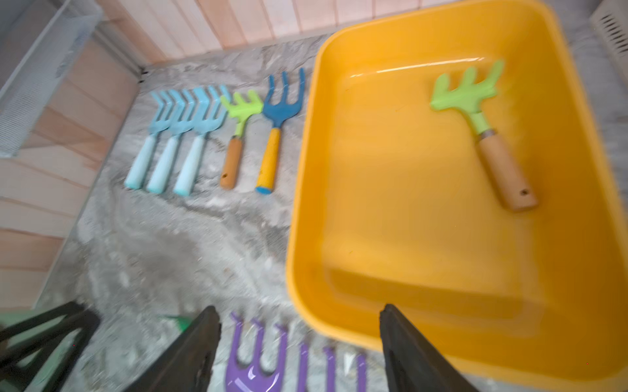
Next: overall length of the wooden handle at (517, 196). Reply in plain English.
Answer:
close to 83 millimetres
